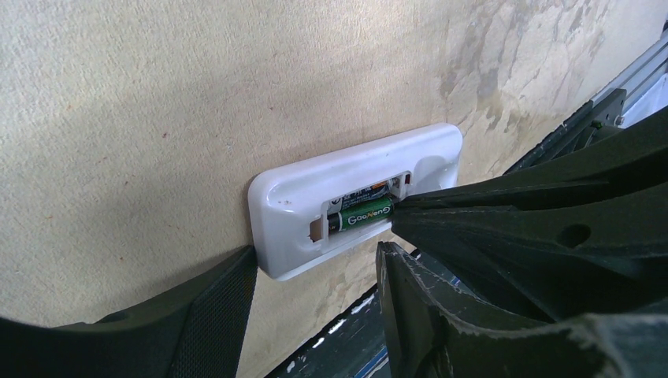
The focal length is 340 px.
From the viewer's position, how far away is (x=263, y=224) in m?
0.128

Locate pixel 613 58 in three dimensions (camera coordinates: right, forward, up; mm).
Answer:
(294, 359, 143)

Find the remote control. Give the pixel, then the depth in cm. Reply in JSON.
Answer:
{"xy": [283, 198], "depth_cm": 12.8}

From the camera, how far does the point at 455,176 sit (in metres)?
0.199

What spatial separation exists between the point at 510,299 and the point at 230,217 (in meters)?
0.119

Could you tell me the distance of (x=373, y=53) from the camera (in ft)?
0.508

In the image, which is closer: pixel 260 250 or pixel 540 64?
pixel 260 250

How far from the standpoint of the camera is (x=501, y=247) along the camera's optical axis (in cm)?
12.3

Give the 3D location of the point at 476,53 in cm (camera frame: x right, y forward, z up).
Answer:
(8.4, 20.4, 8.4)

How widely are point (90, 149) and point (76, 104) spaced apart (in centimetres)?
1.3

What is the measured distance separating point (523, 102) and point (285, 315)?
0.236m

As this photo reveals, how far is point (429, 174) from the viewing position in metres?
0.179

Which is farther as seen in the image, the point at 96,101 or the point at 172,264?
the point at 172,264

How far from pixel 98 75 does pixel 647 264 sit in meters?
0.160

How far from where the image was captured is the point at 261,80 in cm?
12.6

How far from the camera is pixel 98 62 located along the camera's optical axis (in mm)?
94

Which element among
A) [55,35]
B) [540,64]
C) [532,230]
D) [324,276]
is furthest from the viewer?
[540,64]

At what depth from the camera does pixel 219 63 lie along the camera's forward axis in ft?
0.376
